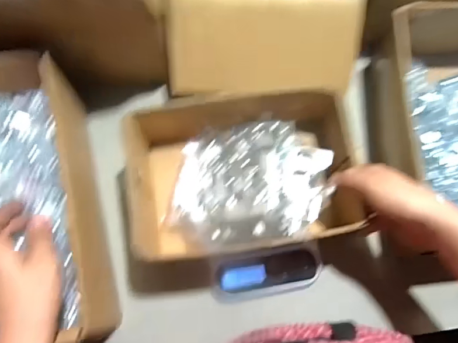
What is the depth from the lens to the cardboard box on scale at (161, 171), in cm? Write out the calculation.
Opposite edges: (125, 207), (364, 208)
Physical span across the view ≈ 28.5 cm
Span in the image = √((364 − 125)² + (208 − 207)²) = 239 px
Focal length ≈ 400 px
Distance from the camera = focal length × physical span / span in the image = 400 × 28.5 / 239 = 47.7 cm
